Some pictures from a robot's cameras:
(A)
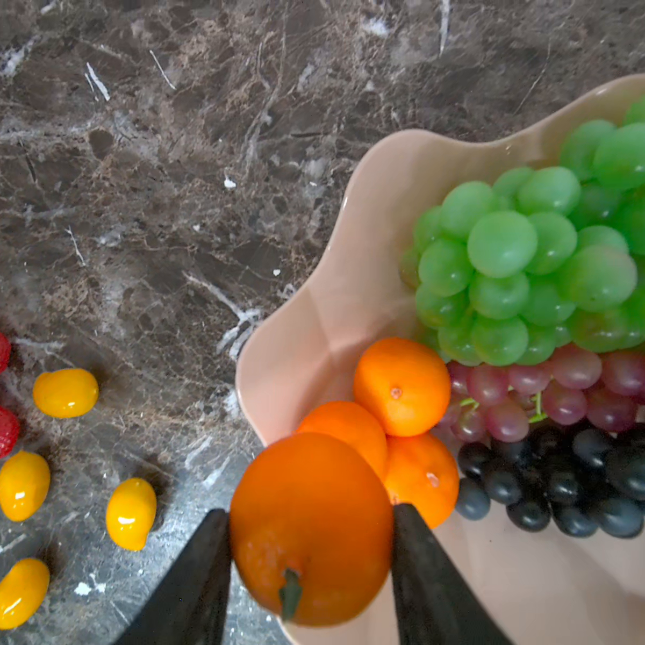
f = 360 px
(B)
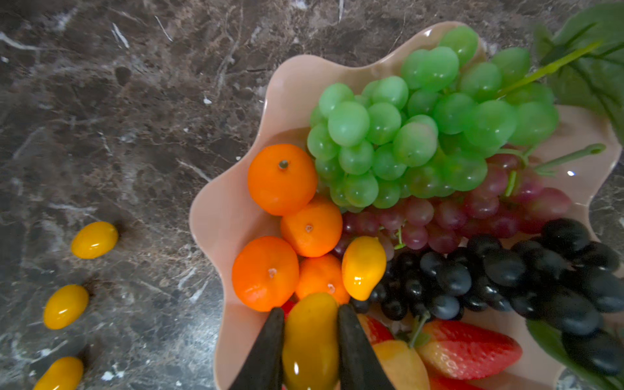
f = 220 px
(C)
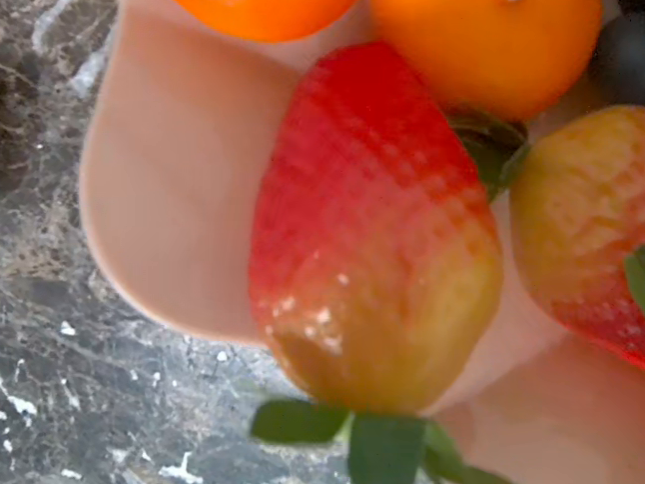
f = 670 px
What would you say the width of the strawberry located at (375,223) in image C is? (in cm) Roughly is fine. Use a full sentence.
To fit around the strawberry located at (375,223) in image C, the fingers should spread 4 centimetres.
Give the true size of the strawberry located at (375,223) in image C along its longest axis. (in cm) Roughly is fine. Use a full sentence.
The maximum extent of the strawberry located at (375,223) in image C is roughly 5 centimetres.
